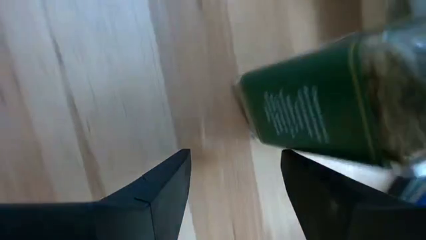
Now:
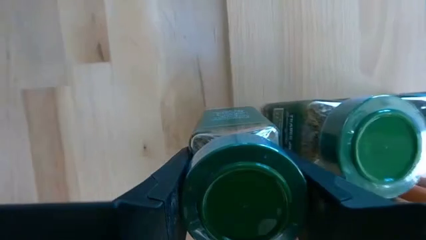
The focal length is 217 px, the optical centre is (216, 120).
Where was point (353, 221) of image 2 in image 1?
on the gripper
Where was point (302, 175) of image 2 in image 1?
on the gripper
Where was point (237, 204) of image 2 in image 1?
moved
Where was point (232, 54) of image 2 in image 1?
out of view
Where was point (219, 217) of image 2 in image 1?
moved
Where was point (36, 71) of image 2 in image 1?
out of view
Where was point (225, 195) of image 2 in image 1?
moved
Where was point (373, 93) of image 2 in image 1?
out of view
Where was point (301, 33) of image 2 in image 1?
out of view
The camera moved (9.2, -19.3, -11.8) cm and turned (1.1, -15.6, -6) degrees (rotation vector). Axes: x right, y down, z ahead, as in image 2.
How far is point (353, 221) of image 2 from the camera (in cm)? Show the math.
In image 1: it moves with the camera, so can't triangulate
Depth ≈ 5.4 cm
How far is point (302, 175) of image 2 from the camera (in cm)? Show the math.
In image 1: it moves with the camera, so can't triangulate
Depth ≈ 7.5 cm
